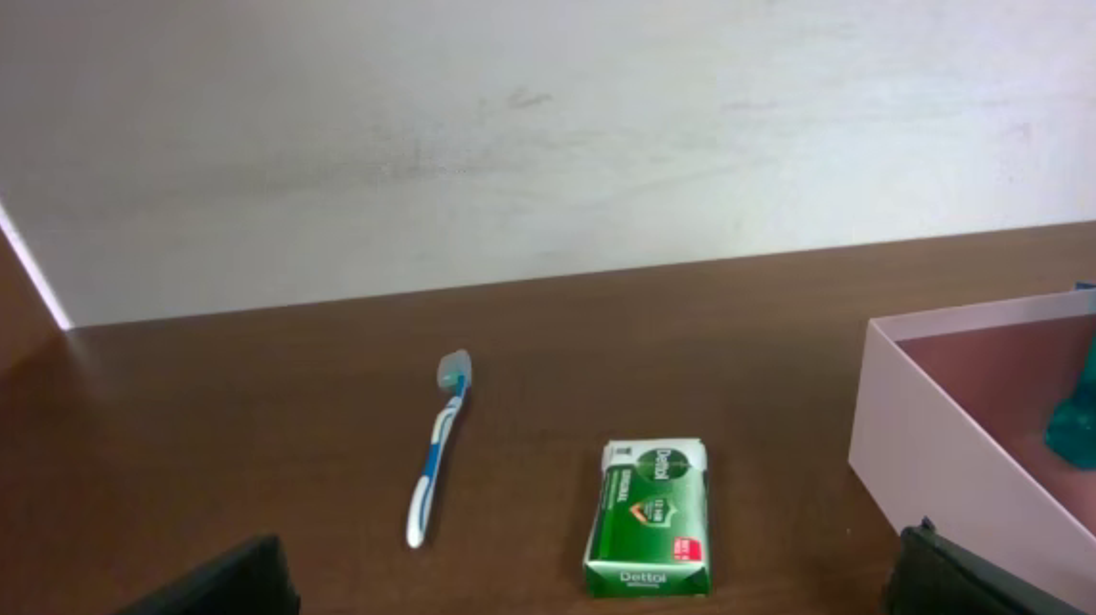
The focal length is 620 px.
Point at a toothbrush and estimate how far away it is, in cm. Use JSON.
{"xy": [455, 374], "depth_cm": 46.2}
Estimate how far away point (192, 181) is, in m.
0.572
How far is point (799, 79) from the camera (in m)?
0.541
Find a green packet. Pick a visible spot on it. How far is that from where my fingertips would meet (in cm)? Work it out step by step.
Where the fingertips would meet: at (589, 567), depth ≈ 9.5 cm
Green packet: at (646, 548), depth ≈ 28.1 cm
Ahead = object depth − fingertip depth = 28.1 − 9.5 = 18.6 cm
Right of the fingertips ≈ 2.4 cm
Down from the fingertips ≈ 5.7 cm
Total distance = √(ahead² + right² + down²) = √(18.6² + 2.4² + 5.7²) = 19.6 cm
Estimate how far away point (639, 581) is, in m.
0.277
